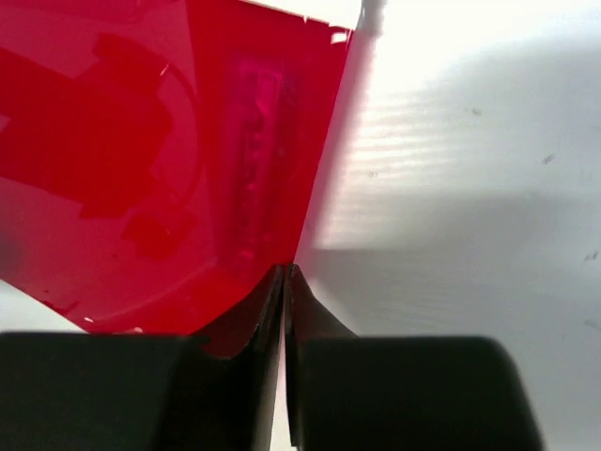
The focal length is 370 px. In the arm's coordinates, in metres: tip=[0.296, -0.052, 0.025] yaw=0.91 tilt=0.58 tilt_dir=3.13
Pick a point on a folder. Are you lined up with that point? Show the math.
Folder: pixel (141, 141)
Spot straight below the gripper: (302, 251)
Error right in the picture ≈ -0.078 m
Error up in the picture ≈ 0.045 m
Picture right, in the arm's axes = (cos(yaw), sin(yaw)) = (cos(0.91), sin(0.91)) = (0.614, 0.790)
Picture up, in the arm's axes = (-sin(yaw), cos(yaw)) = (-0.790, 0.614)
Move = error right × picture right + error up × picture up = -0.078 × (0.614, 0.790) + 0.045 × (-0.790, 0.614) = (-0.083, -0.034) m
Target = tip + move = (0.296, -0.052) + (-0.083, -0.034) = (0.213, -0.086) m
Length of the move = √((-0.083)² + (-0.034)²) = 0.090 m
Lined up (within 0.02 m)? 0.090 ≥ 0.02, so no
